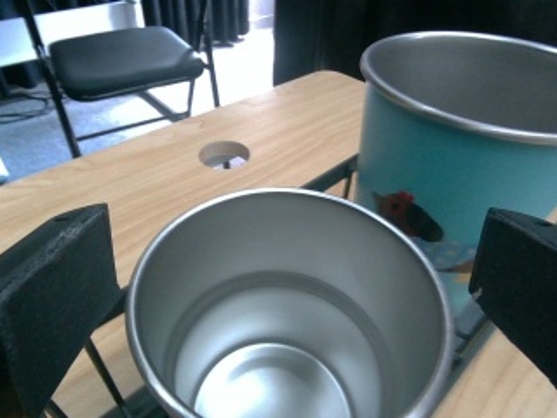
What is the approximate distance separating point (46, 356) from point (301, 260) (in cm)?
8.8

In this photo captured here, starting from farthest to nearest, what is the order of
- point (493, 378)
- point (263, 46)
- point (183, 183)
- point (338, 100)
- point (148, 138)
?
point (263, 46), point (338, 100), point (148, 138), point (183, 183), point (493, 378)

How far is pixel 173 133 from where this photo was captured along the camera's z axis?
394 mm

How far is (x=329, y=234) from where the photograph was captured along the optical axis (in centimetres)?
12.8

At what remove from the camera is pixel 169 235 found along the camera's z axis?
0.105 meters

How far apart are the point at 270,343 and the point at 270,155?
0.248 m

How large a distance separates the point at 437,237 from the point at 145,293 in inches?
3.85

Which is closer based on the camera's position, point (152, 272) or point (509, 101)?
point (152, 272)

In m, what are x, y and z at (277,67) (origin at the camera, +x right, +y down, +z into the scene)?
(-0.006, -0.539, 1.435)

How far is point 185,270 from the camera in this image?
0.384 ft

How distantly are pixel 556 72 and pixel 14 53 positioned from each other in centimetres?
174.0

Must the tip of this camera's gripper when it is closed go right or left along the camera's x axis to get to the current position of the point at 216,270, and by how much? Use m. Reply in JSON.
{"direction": "left", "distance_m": 0.025}

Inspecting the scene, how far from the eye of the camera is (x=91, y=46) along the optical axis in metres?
1.035

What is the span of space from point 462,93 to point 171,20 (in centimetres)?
214.9

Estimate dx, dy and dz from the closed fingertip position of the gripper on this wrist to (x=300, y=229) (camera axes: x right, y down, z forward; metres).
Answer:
(0.004, -0.001, 0.017)

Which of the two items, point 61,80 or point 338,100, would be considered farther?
point 61,80

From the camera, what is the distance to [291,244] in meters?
0.134

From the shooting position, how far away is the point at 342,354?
13.7 cm

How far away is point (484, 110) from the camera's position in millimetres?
168

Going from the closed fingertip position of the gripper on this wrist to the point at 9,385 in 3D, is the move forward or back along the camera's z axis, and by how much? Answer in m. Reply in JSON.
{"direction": "back", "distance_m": 0.058}

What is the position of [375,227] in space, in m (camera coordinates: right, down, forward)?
(0.029, 0.006, 0.118)

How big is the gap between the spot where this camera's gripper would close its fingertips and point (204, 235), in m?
0.027

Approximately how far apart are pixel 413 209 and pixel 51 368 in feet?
0.369

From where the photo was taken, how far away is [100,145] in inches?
54.62

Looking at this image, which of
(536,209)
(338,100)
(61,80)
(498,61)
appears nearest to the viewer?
(536,209)

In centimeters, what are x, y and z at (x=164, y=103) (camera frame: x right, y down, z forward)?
(-51.7, -47.6, 168.0)

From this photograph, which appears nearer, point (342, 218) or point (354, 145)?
point (342, 218)
